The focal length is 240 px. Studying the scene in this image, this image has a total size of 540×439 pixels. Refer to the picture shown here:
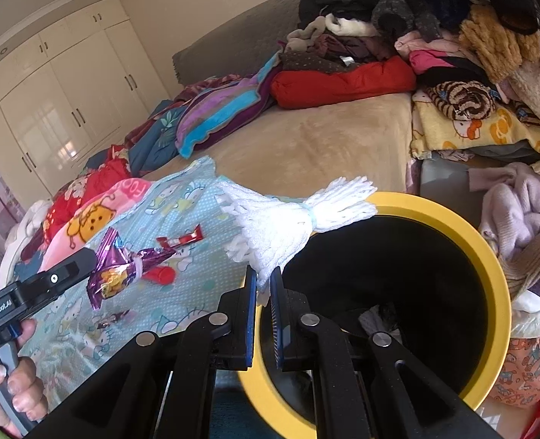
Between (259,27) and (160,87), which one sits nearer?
(259,27)

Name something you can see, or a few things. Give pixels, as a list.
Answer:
- yellow-rimmed black bin (494, 266)
- white foam fruit net (284, 220)

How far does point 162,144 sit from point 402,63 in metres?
0.991

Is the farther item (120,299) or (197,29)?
(197,29)

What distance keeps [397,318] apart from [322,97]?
669mm

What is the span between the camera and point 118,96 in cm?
213.8

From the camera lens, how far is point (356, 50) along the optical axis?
63.7cm

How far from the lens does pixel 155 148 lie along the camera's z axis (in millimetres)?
898

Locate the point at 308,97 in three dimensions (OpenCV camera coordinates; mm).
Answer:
(132, -404, 696)

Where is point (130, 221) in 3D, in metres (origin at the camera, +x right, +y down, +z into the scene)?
(-0.374, 0.007, 0.551)

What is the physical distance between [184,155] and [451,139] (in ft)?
2.805

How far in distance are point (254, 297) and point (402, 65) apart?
2.671 feet

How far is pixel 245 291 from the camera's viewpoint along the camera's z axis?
9.8 centimetres

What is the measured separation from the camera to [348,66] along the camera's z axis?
670 millimetres

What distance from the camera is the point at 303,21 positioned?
2.392 feet

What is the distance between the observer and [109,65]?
1.892m

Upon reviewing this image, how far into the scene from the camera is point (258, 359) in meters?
0.173

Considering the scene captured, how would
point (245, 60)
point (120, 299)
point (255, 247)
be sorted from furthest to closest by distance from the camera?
point (245, 60) → point (120, 299) → point (255, 247)
